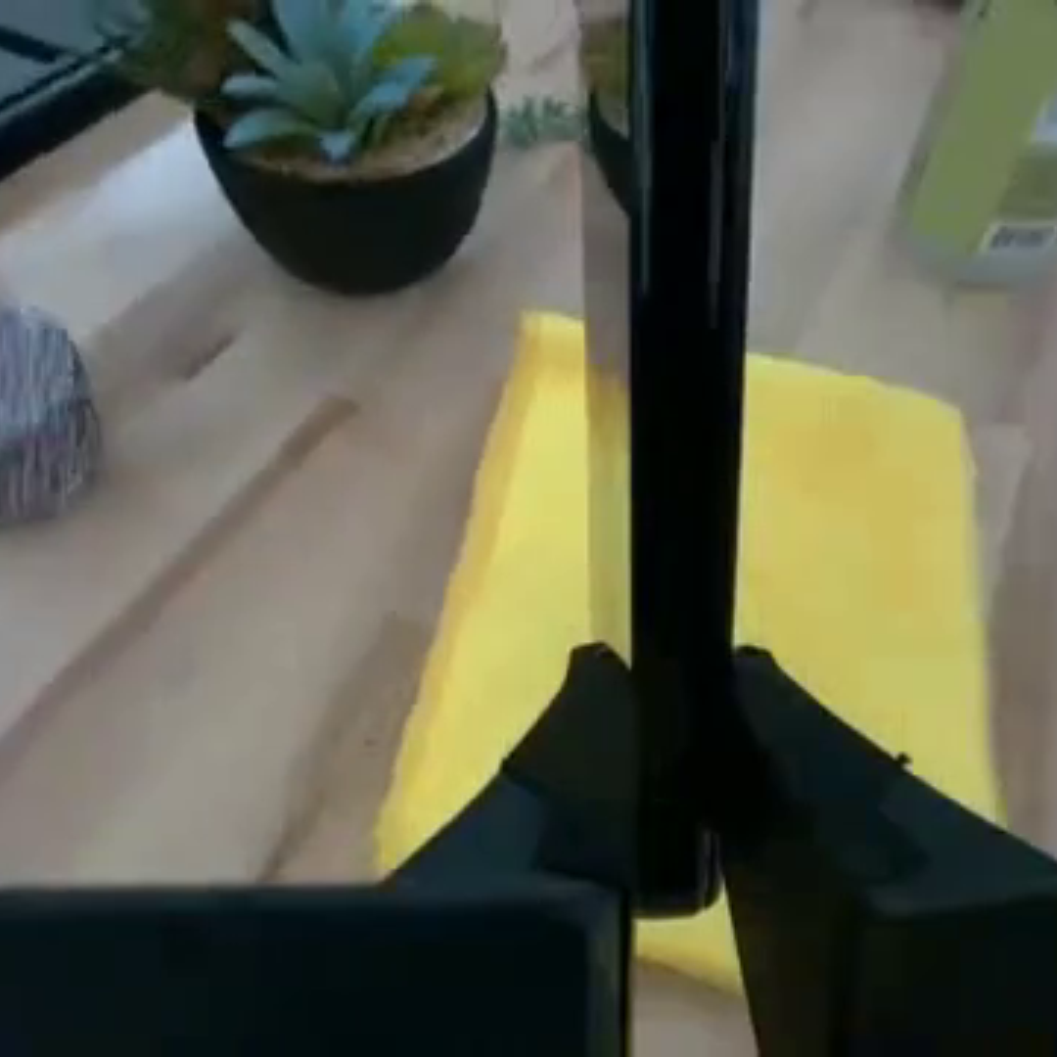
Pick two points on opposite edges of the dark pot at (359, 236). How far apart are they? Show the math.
Actual size ~ 8.5 cm
Edge pixels: (232, 207), (481, 192)
Size in the image = sqrt((481 - 232)**2 + (207 - 192)**2) = 249 px
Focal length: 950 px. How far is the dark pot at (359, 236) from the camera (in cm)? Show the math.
Distance = focal length * actual size / size in the image = 950 * 8.5 / 249 = 32.4 cm
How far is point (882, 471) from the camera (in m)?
0.30
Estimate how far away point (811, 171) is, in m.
0.43
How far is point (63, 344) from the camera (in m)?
0.29
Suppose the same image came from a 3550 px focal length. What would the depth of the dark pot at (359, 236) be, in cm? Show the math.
Distance = focal length * actual size / size in the image = 3550 * 8.5 / 249 = 121.2 cm
